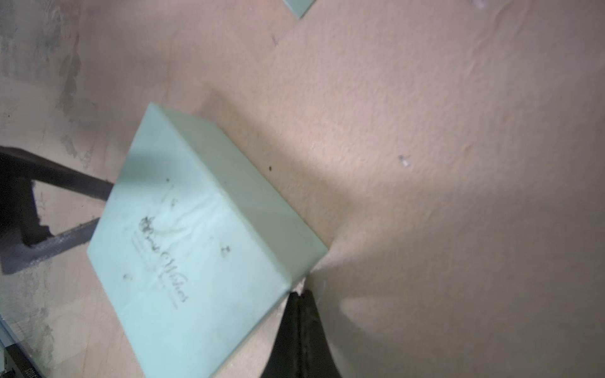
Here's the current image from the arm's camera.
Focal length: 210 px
Q1. Depth estimate for the spot at pixel (416,270), please.
A1. Approximately 8.0 centimetres.

Q2. Depth estimate for the spot at pixel (389,325), please.
A2. Approximately 8.5 centimetres.

Q3. Depth estimate for the spot at pixel (88,321), please.
A3. Approximately 19.8 centimetres.

Q4. Depth estimate for the spot at pixel (426,309), please.
A4. Approximately 7.9 centimetres.

Q5. Depth estimate for the spot at pixel (131,16), please.
A5. Approximately 15.8 centimetres.

Q6. Depth estimate for the spot at pixel (291,299), please.
A6. Approximately 8.8 centimetres.

Q7. What's the depth of the spot at pixel (501,73) in this frame?
A7. Approximately 6.8 centimetres.

